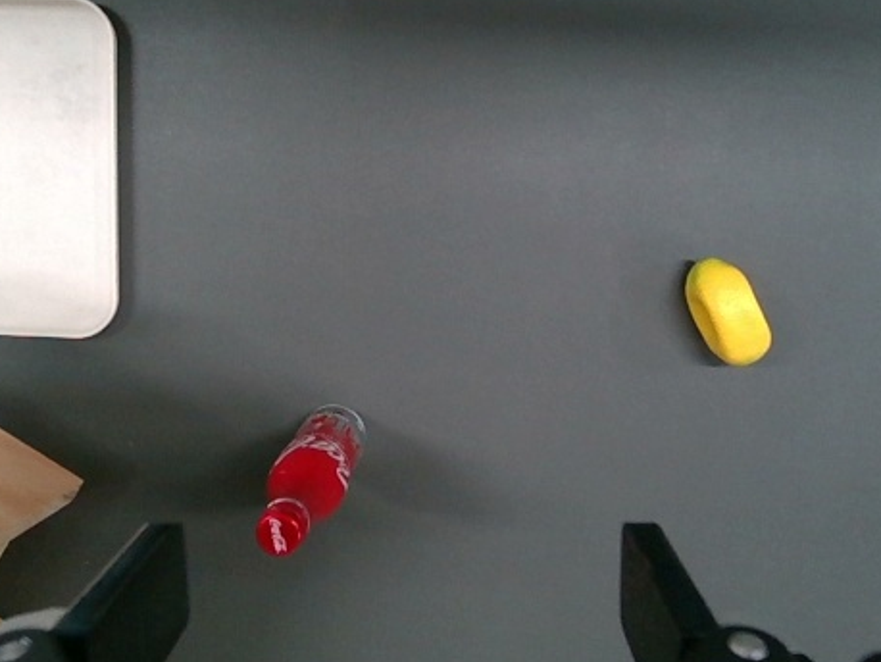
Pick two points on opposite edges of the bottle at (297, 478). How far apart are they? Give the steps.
Physical size ≈ 5.2 cm
Edge pixels: (270, 468), (344, 495)
Size in pixels = sqrt((344 - 270)^2 + (495 - 468)^2) = 79 px
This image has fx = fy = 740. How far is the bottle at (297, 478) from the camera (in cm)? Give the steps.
Depth = focal length * physical size / size in pixels = 740 * 5.2 / 79 = 48.7 cm
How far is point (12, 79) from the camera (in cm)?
58.6
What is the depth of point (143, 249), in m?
0.599
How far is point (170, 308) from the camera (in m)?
0.604
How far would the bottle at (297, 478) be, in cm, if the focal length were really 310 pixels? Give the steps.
Depth = focal length * physical size / size in pixels = 310 * 5.2 / 79 = 20.4 cm
